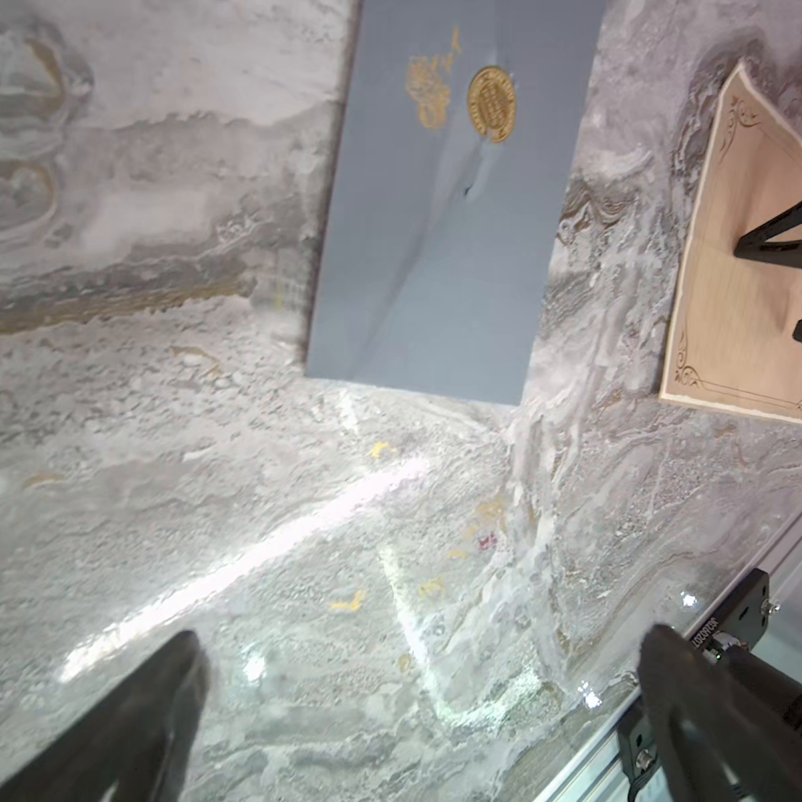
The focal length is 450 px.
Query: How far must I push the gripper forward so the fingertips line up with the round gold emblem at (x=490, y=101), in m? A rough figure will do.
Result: 0.15
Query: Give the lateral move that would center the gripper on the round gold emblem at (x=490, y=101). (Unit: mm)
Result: 27 right
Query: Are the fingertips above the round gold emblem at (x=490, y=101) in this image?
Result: no
